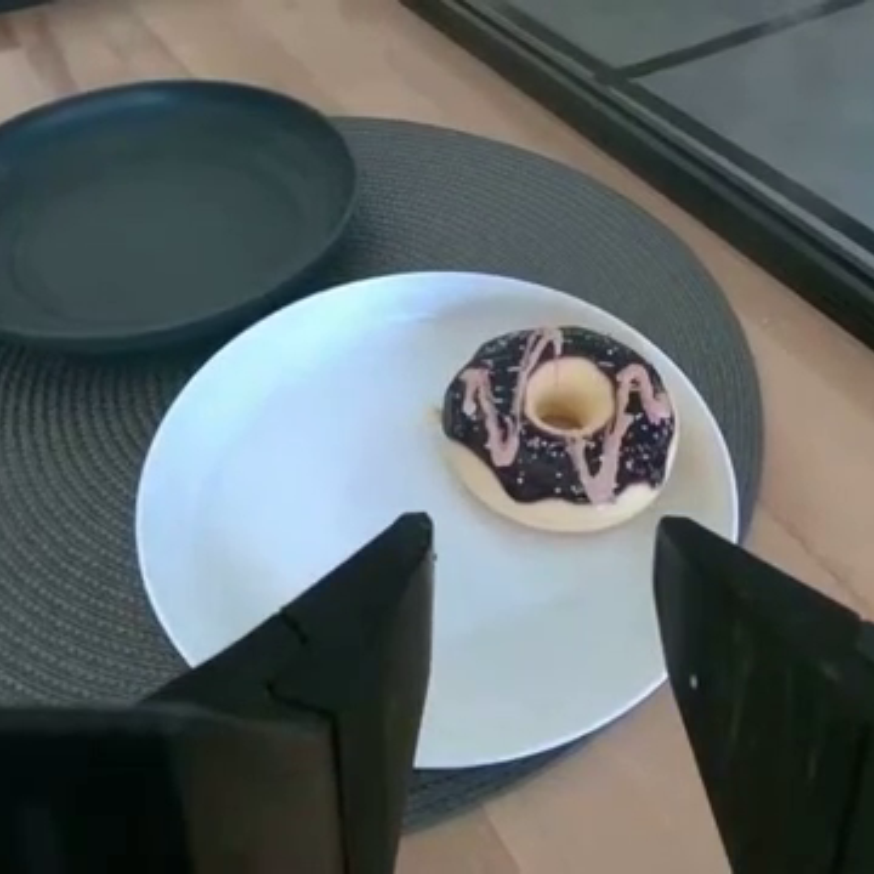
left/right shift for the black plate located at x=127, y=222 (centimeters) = left 17.1
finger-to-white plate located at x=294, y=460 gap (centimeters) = 18.4
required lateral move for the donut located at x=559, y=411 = right
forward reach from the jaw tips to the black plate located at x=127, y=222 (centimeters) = 27.7
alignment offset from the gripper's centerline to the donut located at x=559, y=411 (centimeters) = right 1.8, down 3.2
